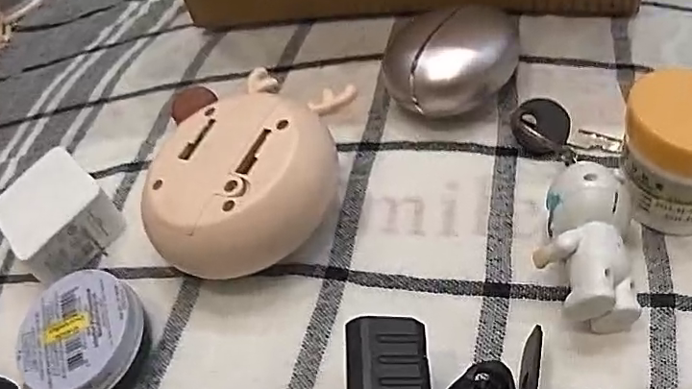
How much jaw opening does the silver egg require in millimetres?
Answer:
53
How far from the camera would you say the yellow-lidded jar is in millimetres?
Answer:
148
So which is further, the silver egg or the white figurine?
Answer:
silver egg
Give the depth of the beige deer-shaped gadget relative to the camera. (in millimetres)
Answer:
176
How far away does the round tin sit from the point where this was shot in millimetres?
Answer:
174
